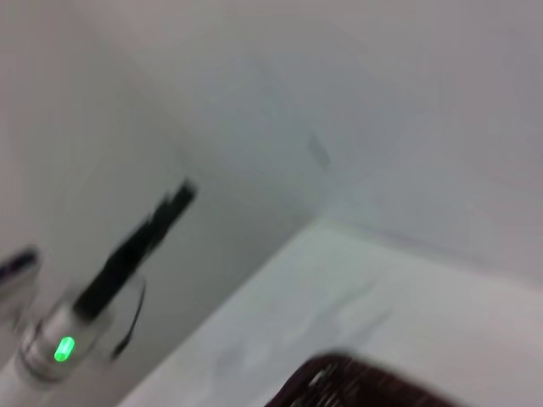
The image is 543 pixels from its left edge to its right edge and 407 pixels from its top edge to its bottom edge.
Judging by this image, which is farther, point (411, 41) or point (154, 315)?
point (154, 315)

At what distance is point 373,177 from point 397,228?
0.076m

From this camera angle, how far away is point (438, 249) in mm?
546

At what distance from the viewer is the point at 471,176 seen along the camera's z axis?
1.361 feet

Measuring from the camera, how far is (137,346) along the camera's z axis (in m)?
0.943

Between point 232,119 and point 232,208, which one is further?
point 232,208

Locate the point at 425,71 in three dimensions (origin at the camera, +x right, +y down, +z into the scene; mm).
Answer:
(106, -96, 372)

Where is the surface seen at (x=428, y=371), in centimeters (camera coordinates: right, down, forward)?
(14.0, 15.5, 48.0)

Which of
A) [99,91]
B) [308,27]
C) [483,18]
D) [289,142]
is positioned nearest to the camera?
[483,18]

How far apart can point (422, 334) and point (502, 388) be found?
10.8 centimetres

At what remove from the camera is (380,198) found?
0.555m

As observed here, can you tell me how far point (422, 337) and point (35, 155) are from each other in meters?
0.697

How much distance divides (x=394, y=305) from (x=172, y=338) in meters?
0.527

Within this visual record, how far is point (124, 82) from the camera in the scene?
3.084 ft

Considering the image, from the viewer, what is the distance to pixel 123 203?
948 mm

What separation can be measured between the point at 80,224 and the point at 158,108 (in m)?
0.254

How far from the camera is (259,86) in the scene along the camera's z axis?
1.952 feet

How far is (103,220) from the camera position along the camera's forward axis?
93.4cm

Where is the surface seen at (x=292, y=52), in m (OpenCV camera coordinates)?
(0.014, -0.146, 0.494)

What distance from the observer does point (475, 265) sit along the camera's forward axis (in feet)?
1.687

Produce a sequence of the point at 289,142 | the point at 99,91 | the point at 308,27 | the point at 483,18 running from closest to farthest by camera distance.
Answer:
the point at 483,18
the point at 308,27
the point at 289,142
the point at 99,91

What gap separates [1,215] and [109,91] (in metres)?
0.280

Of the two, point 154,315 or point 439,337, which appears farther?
point 154,315
